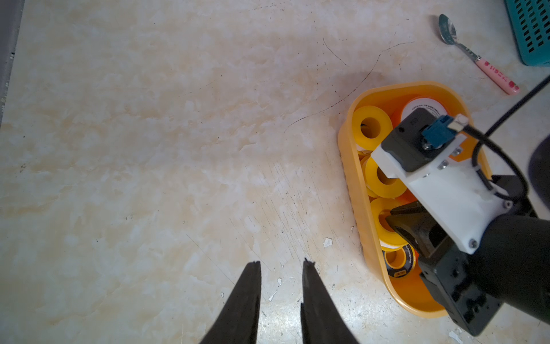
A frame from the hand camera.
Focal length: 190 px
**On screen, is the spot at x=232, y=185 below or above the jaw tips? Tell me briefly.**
In the 2D image, the spot at x=232, y=185 is above the jaw tips.

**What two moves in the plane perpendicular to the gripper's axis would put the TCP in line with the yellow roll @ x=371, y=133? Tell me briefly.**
Translate 13.1cm to the right and 0.6cm up.

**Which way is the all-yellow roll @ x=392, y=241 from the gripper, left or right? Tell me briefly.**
My answer: right.

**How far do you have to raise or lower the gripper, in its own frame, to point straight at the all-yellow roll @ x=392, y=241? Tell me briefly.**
You'd move 9.1cm down.

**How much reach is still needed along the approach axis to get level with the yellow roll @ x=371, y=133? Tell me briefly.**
Approximately 19.4cm.

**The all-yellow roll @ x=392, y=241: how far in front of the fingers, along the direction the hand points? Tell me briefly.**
Looks like 10.4cm.

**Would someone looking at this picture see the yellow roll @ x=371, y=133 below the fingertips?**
No.

